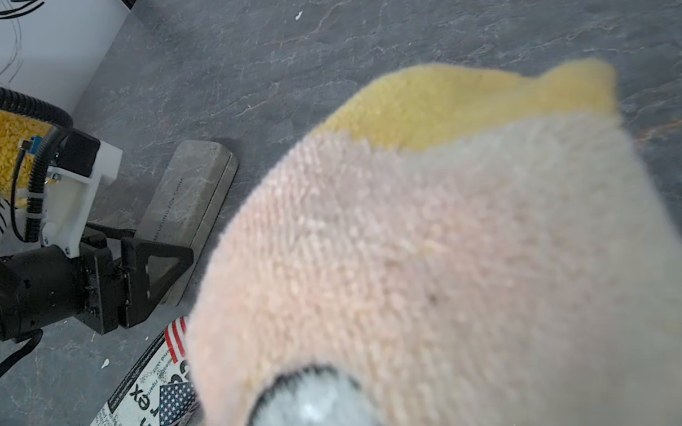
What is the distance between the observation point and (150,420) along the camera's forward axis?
0.910 ft

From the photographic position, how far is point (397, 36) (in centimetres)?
39.7

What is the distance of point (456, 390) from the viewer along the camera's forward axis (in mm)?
54

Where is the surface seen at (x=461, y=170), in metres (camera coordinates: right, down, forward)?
(0.019, -0.006, 0.064)

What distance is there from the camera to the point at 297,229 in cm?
6.5

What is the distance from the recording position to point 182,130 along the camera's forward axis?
18.45 inches

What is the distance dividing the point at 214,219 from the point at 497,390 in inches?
13.91

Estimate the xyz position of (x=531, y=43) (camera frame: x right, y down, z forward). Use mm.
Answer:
(153, -129, 336)

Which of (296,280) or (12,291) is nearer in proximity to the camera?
(296,280)

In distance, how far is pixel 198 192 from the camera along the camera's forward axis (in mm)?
362

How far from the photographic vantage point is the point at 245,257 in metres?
0.068

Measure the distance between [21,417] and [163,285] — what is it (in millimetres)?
250

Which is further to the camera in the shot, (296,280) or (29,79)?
(29,79)

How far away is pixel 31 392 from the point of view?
1.243ft

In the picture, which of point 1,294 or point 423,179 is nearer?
point 423,179

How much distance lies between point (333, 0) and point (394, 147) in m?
0.453

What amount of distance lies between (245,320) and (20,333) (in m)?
0.277

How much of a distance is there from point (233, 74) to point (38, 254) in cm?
30.9

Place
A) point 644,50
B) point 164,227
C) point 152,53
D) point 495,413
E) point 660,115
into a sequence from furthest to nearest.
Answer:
1. point 152,53
2. point 164,227
3. point 644,50
4. point 660,115
5. point 495,413

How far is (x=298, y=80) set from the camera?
1.395ft

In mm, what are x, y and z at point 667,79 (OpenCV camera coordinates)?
(215, -83, 287)

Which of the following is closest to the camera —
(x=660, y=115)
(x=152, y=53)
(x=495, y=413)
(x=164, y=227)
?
(x=495, y=413)

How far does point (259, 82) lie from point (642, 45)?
346 mm
